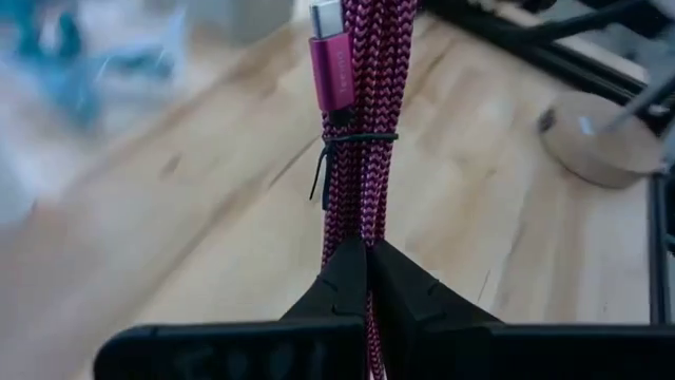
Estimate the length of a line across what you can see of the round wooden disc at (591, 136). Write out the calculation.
Physical span ≈ 14.4 cm
Edge pixels: (548, 108), (648, 173)
Apparent span = √((648 − 548)² + (173 − 108)²) = 119 px
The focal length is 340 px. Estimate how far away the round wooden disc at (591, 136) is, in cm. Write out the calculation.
Distance = focal length × physical span / apparent span = 340 × 14.4 / 119 = 41.1 cm
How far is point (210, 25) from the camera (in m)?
0.388
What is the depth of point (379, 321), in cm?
8.9
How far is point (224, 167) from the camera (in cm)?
30.3
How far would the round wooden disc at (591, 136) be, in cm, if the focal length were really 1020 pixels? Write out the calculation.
Distance = focal length × physical span / apparent span = 1020 × 14.4 / 119 = 123.4 cm
